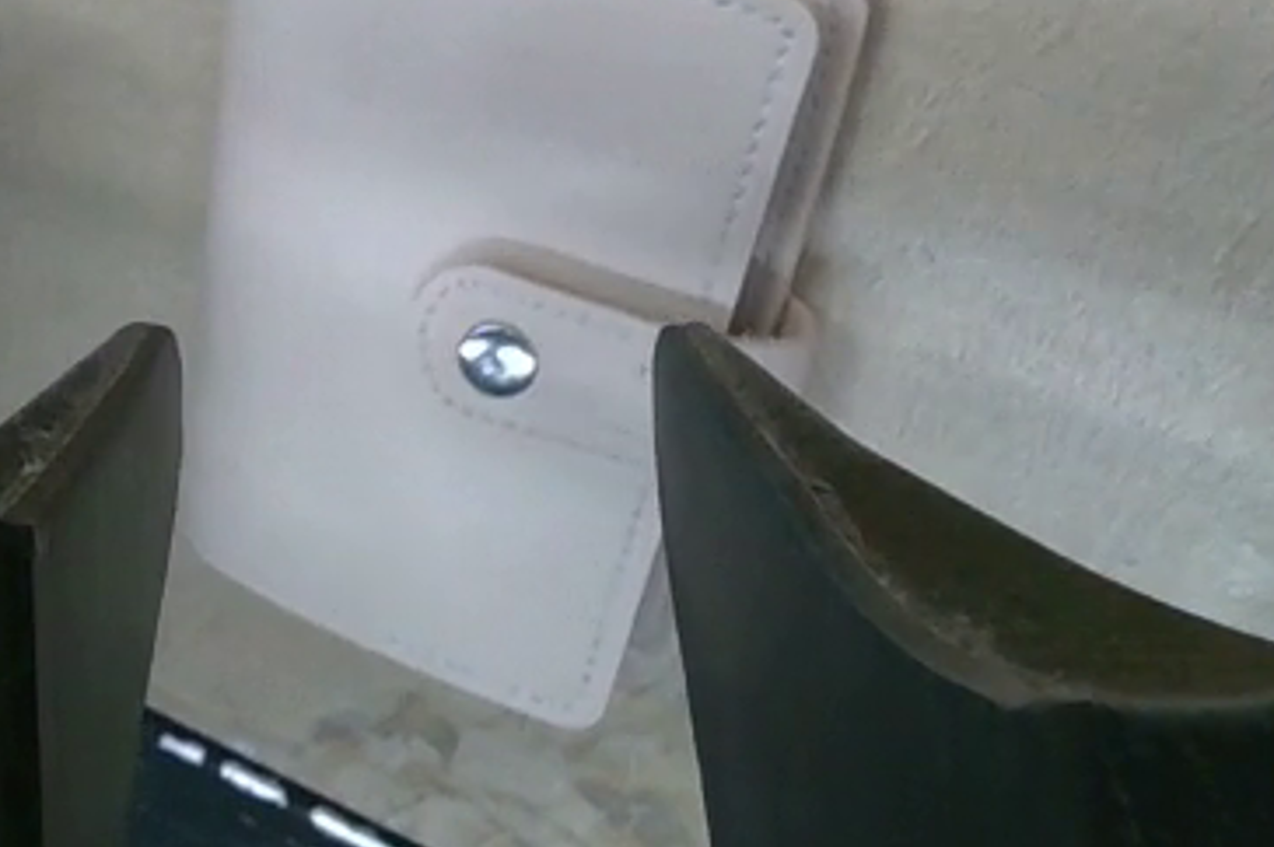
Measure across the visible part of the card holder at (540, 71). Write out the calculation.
Real span ~ 8.0 cm
Edge pixels: (211, 238), (813, 331)
Span in the image = sqrt((813 - 211)**2 + (331 - 238)**2) = 609 px
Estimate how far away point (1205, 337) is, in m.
0.171
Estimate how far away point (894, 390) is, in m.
0.190
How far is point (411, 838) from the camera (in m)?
0.258
